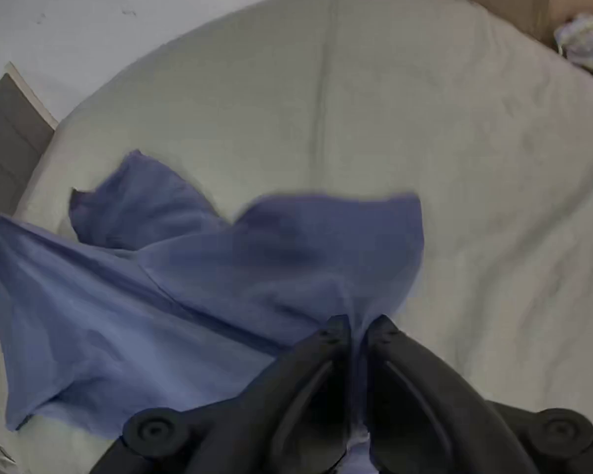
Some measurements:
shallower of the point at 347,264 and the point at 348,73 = the point at 347,264
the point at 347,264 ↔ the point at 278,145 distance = 16.3 centimetres
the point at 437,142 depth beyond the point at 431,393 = 17.8 centimetres
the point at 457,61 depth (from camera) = 28.2 centimetres
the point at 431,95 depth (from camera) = 26.7 centimetres
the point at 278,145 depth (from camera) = 30.2 centimetres
